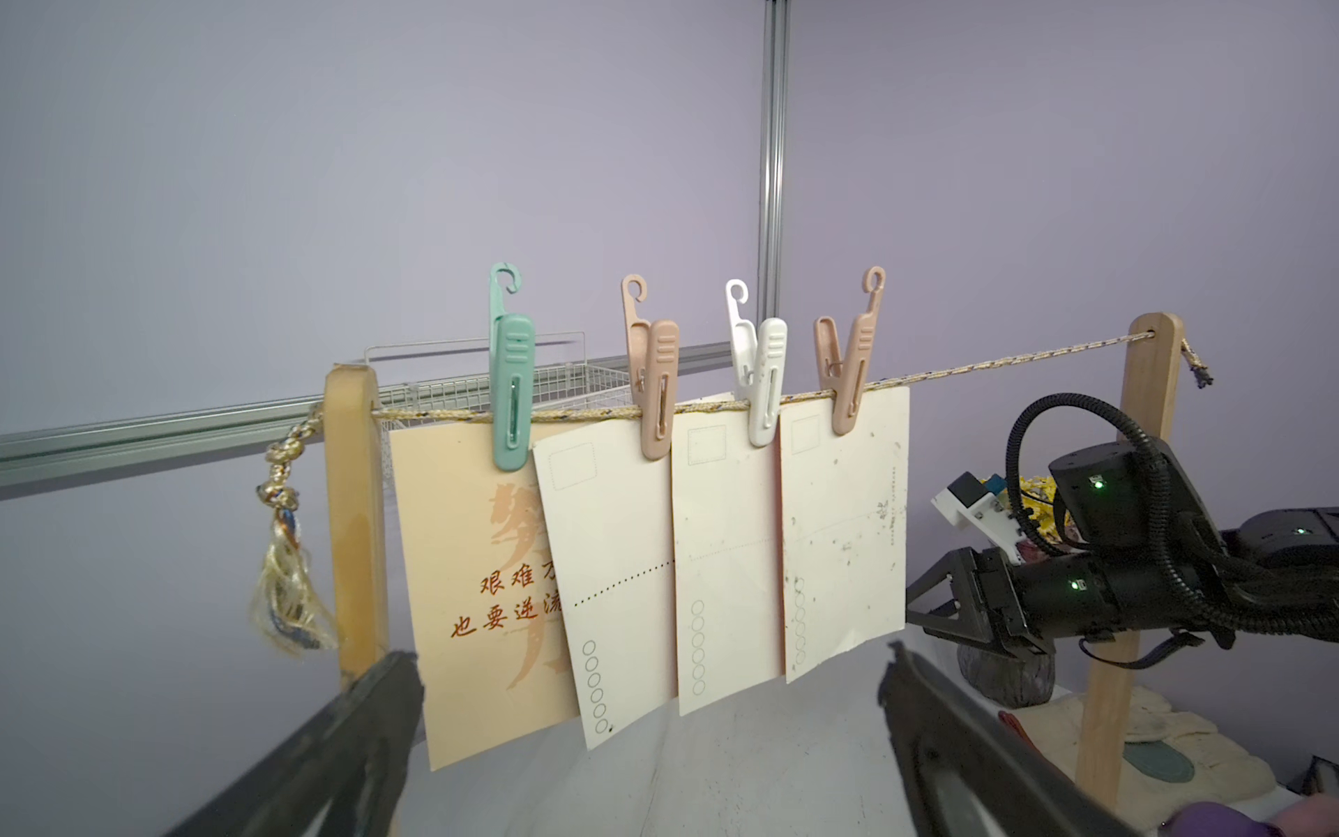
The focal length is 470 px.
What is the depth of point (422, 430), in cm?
18.6
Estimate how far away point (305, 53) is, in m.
0.410
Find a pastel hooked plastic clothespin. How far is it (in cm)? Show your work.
Pixel: (755, 347)
Edge pixels: (733, 364), (785, 359)
Apparent size = √((785 − 733)² + (364 − 359)²) = 52 px
True size ≈ 2.6 cm
Depth = focal length × true size / apparent size = 470 × 2.6 / 52 = 23.5 cm
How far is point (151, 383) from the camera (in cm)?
37.9
